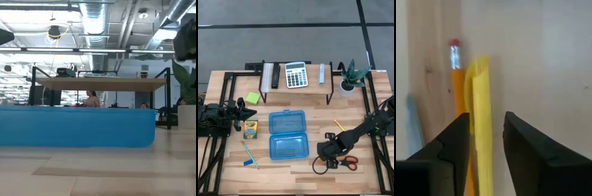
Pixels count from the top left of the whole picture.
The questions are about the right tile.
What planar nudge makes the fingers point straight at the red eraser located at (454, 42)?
Left by 1.9 centimeters and up by 3.8 centimeters
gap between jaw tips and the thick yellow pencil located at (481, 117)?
1.4 centimeters
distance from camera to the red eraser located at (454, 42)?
12.9 centimeters
